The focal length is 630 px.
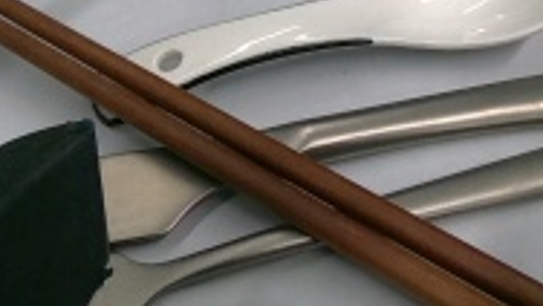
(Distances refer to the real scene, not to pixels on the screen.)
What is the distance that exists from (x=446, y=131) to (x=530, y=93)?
0.025 metres

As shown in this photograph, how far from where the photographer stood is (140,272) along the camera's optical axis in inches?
5.24

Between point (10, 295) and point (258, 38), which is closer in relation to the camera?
point (10, 295)

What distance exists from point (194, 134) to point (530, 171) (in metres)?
0.078

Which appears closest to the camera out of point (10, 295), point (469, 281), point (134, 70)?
point (10, 295)

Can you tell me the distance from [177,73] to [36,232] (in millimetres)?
79

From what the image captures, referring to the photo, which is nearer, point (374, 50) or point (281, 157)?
point (281, 157)

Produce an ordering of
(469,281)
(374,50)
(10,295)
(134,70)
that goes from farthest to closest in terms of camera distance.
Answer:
(374,50), (134,70), (469,281), (10,295)

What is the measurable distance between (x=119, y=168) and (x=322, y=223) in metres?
0.047

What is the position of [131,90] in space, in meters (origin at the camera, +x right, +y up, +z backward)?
(-0.031, 0.014, -0.145)

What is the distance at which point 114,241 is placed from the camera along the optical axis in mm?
136

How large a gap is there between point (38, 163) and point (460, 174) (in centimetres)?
9.9

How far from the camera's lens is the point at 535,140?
0.504 ft

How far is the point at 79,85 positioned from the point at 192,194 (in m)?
0.035

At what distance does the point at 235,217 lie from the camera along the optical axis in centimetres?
14.2

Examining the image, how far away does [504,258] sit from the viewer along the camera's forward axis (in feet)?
0.451

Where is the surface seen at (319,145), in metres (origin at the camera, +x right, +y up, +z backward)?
(0.011, 0.002, -0.146)

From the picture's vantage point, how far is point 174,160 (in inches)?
5.66

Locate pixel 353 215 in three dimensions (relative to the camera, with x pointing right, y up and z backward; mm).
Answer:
(17, -13, -129)

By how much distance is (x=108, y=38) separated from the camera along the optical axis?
169 mm

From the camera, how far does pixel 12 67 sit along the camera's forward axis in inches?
6.47

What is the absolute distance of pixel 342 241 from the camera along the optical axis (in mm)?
127

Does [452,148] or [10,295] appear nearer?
[10,295]
